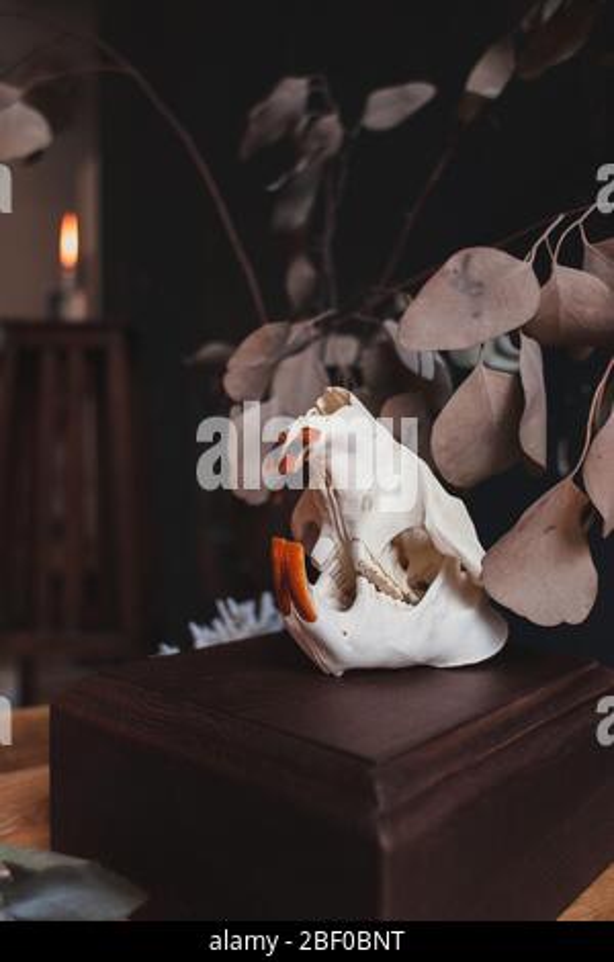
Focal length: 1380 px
How wide is the animal skull at [377, 551] where the fingers would close on it in cm? No need to be exact. Return JSON.
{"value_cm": 9}
The dried round leaf at [545, 561]: how wide in cm? No need to be exact. Return JSON.
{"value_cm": 4}
Along the viewing direction, how far away is the orange incisor tooth at [281, 576] in cm? No need to be exact. Return JSON.
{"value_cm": 59}
What's the distance from my viewpoint to the animal skull at [377, 551] in cm? No need to be exact. Return JSON.
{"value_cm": 61}
